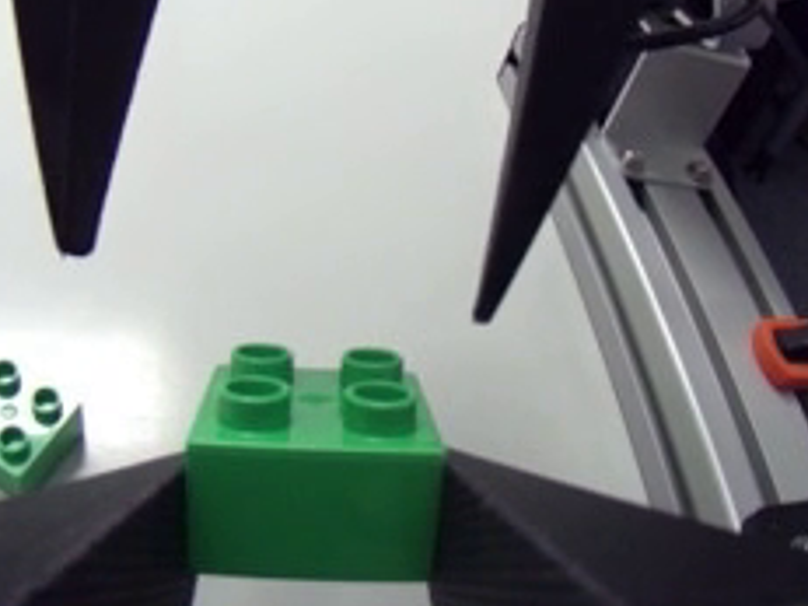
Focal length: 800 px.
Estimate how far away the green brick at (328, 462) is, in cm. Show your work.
Actual span ≈ 3.0 cm
Opposite edges: (186, 459), (442, 466)
Span in the image = √((442 - 186)² + (466 - 459)²) = 256 px
Depth = focal length · actual span / span in the image = 800 · 3.0 / 256 = 9.4 cm
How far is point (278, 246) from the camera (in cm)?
30.6
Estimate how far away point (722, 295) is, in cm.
28.0
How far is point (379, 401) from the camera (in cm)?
10.4
